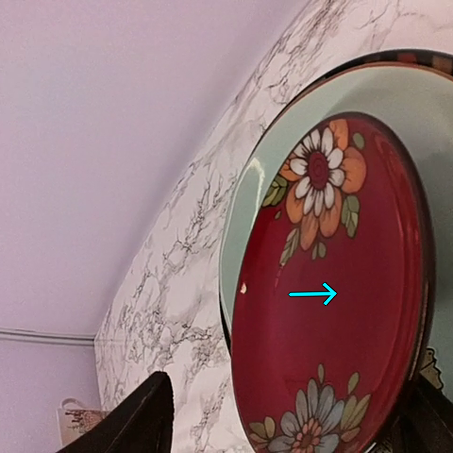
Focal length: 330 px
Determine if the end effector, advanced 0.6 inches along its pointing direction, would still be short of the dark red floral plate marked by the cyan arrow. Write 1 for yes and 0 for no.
1
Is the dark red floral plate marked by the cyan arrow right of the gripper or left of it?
Right
